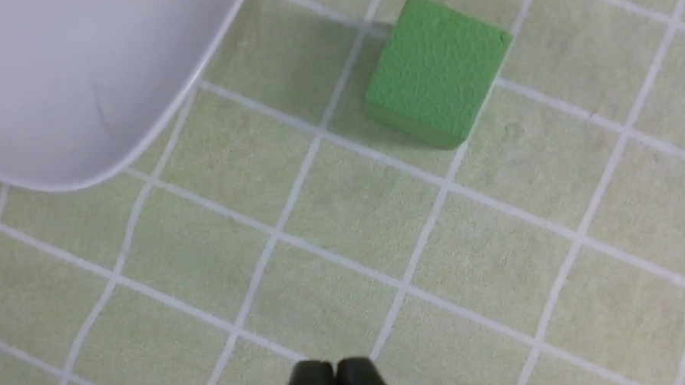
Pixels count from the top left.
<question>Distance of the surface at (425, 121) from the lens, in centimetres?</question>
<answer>Looks like 21.7 cm.</answer>
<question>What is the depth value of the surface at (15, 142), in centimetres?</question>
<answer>It's about 24.4 cm away.</answer>
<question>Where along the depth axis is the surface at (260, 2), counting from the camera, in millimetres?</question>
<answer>Somewhere near 256 mm.</answer>
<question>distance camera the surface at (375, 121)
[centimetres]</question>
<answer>About 25.2 cm.</answer>
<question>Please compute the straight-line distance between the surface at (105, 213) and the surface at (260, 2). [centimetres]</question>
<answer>It's about 9.5 cm.</answer>
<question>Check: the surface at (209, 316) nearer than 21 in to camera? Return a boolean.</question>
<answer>True</answer>
